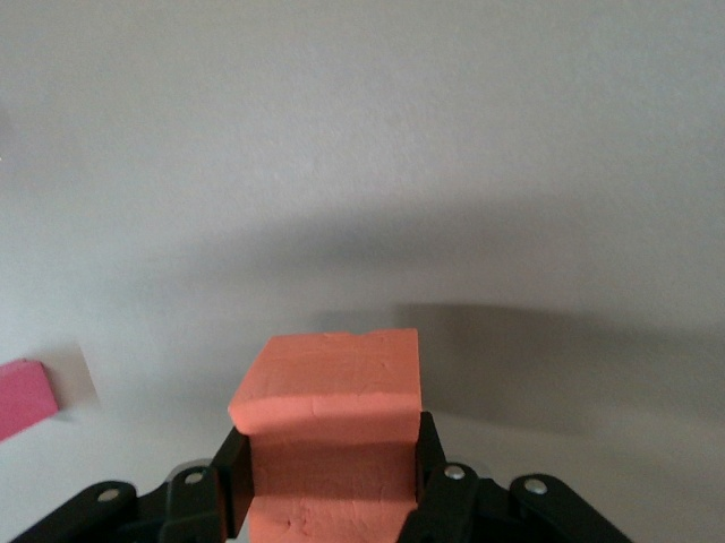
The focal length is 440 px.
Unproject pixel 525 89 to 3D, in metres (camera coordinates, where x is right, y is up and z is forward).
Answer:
(0.067, 0.078, 0.184)

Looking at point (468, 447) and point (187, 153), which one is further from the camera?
point (187, 153)

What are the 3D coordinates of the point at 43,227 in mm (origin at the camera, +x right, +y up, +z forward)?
(-283, 40, 381)

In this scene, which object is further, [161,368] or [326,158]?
[161,368]

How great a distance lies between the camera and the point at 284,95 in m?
0.238

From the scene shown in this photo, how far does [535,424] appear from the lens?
22.1 centimetres

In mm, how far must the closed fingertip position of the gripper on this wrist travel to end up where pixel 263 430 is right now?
38

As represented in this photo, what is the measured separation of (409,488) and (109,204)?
0.312 meters

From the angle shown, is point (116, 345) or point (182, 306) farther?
point (116, 345)

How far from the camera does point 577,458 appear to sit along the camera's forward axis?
0.215m

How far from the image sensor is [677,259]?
0.574 ft

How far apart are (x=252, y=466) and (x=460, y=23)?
0.638 ft

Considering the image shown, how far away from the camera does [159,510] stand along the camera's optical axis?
0.354 feet

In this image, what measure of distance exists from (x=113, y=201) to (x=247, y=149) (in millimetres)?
140

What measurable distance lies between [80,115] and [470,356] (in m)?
0.322

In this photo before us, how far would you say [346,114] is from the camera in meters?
0.224

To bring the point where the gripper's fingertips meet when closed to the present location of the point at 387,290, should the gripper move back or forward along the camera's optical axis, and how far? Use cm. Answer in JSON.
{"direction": "forward", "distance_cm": 7.6}

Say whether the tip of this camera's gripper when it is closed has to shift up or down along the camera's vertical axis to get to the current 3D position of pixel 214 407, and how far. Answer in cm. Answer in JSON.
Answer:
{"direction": "down", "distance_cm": 4.4}

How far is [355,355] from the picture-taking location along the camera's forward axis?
0.494 ft

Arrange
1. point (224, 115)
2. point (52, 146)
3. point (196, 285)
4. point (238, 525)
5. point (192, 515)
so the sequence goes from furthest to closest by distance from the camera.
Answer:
point (52, 146) > point (196, 285) > point (224, 115) > point (238, 525) > point (192, 515)

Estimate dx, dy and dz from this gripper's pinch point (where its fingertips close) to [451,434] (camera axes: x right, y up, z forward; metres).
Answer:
(0.059, -0.031, 0.081)

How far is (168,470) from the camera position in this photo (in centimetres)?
38.9

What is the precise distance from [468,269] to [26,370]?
1.449 feet

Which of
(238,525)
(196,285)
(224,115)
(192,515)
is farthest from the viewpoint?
(196,285)

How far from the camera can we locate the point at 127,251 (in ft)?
1.102

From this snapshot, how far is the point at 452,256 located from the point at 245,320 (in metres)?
0.153

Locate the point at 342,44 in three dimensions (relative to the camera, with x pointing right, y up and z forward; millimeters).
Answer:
(-11, 113, 216)
